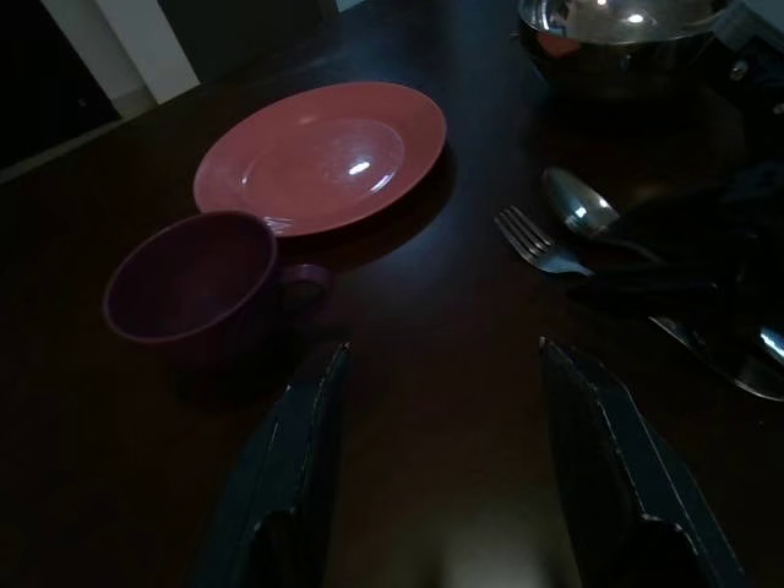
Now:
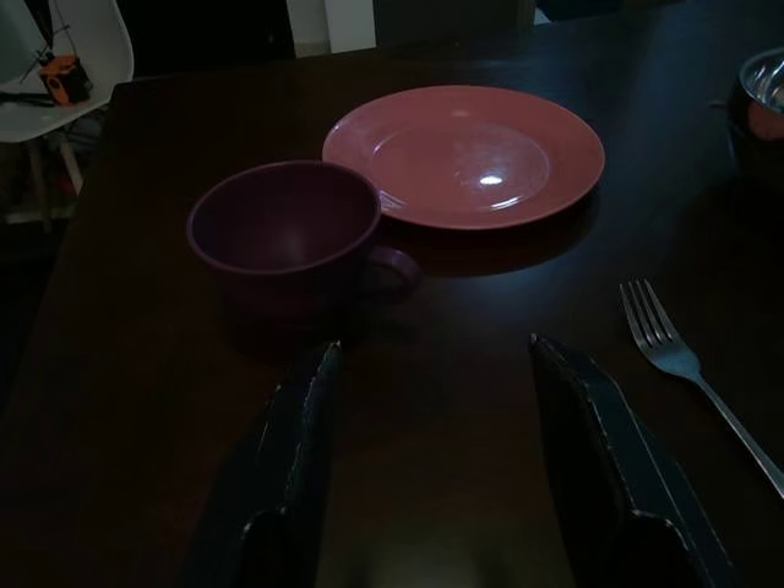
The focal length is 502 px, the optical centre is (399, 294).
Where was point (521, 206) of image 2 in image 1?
[391, 183]
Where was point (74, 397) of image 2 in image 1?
[63, 519]
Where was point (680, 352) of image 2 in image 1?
[559, 252]
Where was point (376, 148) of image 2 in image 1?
[244, 181]
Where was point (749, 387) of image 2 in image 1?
[617, 258]
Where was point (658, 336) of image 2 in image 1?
[538, 246]
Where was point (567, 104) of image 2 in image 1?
[395, 78]
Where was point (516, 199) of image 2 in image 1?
[385, 178]
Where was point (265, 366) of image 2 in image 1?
[231, 411]
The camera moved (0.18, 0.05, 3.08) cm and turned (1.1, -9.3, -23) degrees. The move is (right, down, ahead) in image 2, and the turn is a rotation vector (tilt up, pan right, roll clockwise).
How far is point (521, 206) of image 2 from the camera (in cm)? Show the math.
In image 1: (391, 183)
Lens distortion: small
Without the rotation = (391, 183) rotated by (-1.1, 9.3, 23) degrees = (514, 213)
Shift in x = 514 - 521 = -7 px, too small to triangulate
Estimated depth ~ 35.6 cm
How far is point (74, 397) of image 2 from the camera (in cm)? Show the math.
In image 1: (63, 519)
Lens distortion: small
Without the rotation = (63, 519) rotated by (-1.1, 9.3, 23) degrees = (112, 387)
Shift in x = 112 - 74 = 38 px
Pixels from centre = 112 - 399 = -287 px
Depth = (focal length * move right - pixels from centre * move ahead) / shift = (502 * 0.18 - (-287) * 3.08) / 38 = (90.36 - (-883.96)) / 38 = 974.32 / 38 = 25.6 cm
